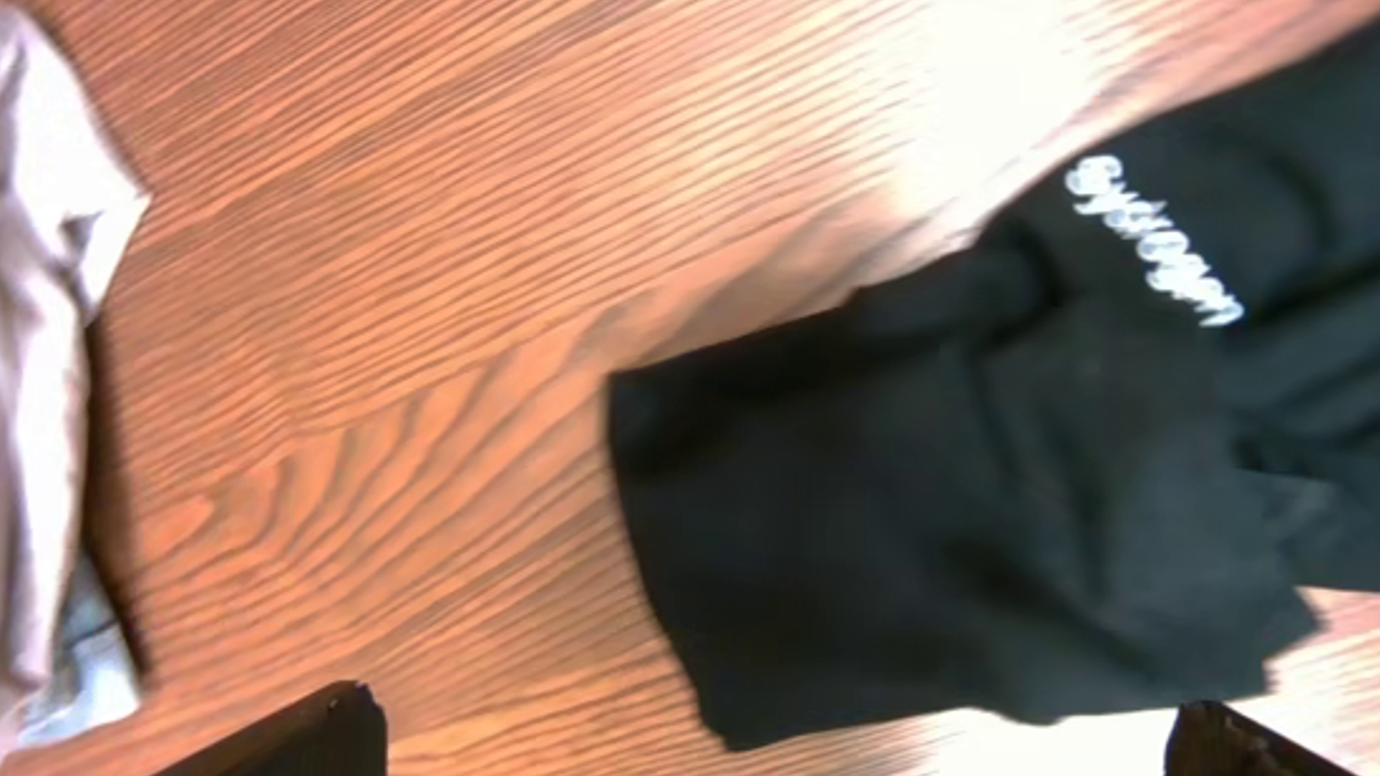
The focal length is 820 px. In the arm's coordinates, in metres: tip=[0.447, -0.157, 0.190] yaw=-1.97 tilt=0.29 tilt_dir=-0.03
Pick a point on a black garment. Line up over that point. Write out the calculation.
Black garment: pixel (993, 490)
Spot straight below the gripper: (836, 447)
Offset right in the image ~ 0.050 m
Offset up in the image ~ -0.011 m
Image right, in the arm's axes = (cos(yaw), sin(yaw)) = (cos(-1.97), sin(-1.97)) = (-0.389, -0.921)
Image up, in the arm's axes = (-sin(yaw), cos(yaw)) = (0.921, -0.389)
Move = offset right * image right + offset up * image up = 0.050 * (-0.389, -0.921) + (-0.011) * (0.921, -0.389) = (-0.030, -0.042) m
Goal = tip + move = (0.447, -0.157) + (-0.030, -0.042) = (0.417, -0.199) m
Distance to move = sqrt((-0.030)**2 + (-0.042)**2) = 0.052 m
Lined up to begin with (within 0.02 m)? 0.052 >= 0.02, so no
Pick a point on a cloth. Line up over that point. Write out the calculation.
Cloth: pixel (59, 197)
Spot straight below the gripper: (836, 447)
Offset right in the image ~ -0.272 m
Offset up in the image ~ 0.079 m
Image right, in the arm's axes = (cos(yaw), sin(yaw)) = (cos(-1.97), sin(-1.97)) = (-0.389, -0.921)
Image up, in the arm's axes = (-sin(yaw), cos(yaw)) = (0.921, -0.389)
Move = offset right * image right + offset up * image up = -0.272 * (-0.389, -0.921) + 0.079 * (0.921, -0.389) = (0.179, 0.220) m
Goal = tip + move = (0.447, -0.157) + (0.179, 0.220) = (0.626, 0.063) m
Distance to move = sqrt(0.179**2 + 0.220**2) = 0.284 m
Lined up to begin with (within 0.02 m)? 0.284 >= 0.02, so no
